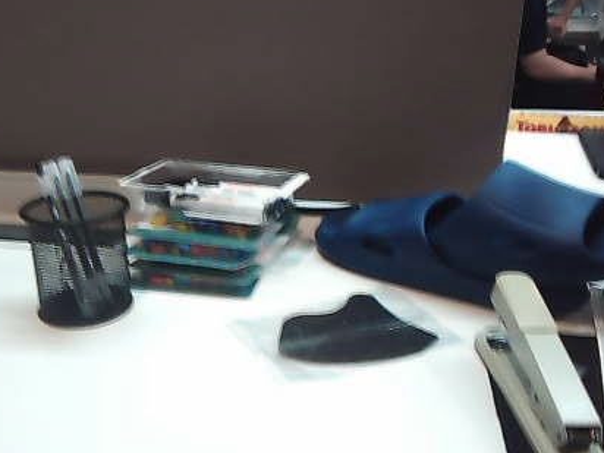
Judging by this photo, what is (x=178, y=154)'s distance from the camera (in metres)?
0.809

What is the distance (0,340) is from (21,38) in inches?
16.21

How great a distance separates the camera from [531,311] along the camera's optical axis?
0.466 meters

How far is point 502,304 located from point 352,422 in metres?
0.142

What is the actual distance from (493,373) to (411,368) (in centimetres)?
5.8

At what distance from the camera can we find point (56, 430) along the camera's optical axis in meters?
0.425

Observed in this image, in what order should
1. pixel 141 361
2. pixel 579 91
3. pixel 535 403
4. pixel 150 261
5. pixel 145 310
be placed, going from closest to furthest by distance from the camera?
pixel 535 403 → pixel 141 361 → pixel 145 310 → pixel 150 261 → pixel 579 91

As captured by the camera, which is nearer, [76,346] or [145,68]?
[76,346]

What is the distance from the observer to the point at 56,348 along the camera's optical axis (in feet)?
1.715

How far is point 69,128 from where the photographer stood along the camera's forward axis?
0.816 meters

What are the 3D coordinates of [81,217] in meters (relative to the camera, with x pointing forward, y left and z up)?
(0.579, 0.194, 0.008)

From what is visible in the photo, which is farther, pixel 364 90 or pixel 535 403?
pixel 364 90

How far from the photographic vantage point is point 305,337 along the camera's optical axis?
53.9 centimetres

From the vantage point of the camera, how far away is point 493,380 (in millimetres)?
490

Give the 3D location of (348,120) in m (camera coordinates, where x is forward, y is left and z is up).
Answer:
(0.764, -0.052, 0.120)

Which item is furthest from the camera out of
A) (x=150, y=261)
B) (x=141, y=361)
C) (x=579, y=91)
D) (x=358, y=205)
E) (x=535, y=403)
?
(x=579, y=91)

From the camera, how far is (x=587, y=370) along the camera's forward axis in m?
0.495

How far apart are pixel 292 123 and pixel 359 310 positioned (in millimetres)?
275

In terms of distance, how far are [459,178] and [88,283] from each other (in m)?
0.430

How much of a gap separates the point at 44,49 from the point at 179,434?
21.54 inches

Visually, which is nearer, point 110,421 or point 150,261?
point 110,421

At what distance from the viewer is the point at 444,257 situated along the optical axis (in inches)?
23.75

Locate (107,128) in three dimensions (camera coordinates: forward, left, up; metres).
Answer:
(0.809, 0.238, 0.120)
